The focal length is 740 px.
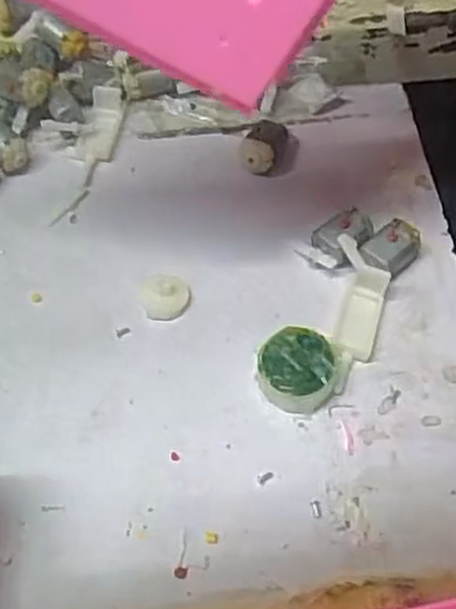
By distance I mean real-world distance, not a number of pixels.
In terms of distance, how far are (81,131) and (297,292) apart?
5.79 inches

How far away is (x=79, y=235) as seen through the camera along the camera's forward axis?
365 millimetres

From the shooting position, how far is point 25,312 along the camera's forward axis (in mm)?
340

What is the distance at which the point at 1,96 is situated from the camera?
0.385 m

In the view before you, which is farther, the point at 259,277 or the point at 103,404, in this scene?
the point at 259,277

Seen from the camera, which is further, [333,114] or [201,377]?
[333,114]

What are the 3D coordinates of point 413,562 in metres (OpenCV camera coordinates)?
(0.069, 0.097, 0.284)

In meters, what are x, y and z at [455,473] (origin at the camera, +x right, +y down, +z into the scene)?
(0.090, 0.068, 0.303)

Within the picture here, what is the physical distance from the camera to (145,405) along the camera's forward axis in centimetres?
31.6

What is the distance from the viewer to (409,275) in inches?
13.96

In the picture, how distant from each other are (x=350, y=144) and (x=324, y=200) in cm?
4.9

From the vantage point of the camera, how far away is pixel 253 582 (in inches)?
10.94

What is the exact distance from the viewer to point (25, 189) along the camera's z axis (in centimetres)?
37.9

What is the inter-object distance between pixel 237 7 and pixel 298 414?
166 mm

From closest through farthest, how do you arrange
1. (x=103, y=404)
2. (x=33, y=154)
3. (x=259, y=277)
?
(x=103, y=404)
(x=259, y=277)
(x=33, y=154)

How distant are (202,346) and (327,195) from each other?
104 millimetres

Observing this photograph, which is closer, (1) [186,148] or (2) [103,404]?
(2) [103,404]

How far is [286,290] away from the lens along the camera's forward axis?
1.143 feet

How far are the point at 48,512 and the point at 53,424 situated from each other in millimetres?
38

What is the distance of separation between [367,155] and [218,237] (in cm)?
9.6

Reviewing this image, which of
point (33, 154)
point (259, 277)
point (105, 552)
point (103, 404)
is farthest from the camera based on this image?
point (33, 154)

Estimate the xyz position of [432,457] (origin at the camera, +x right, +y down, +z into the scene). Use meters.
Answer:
(0.082, 0.062, 0.306)

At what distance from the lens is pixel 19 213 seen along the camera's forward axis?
37.1 centimetres
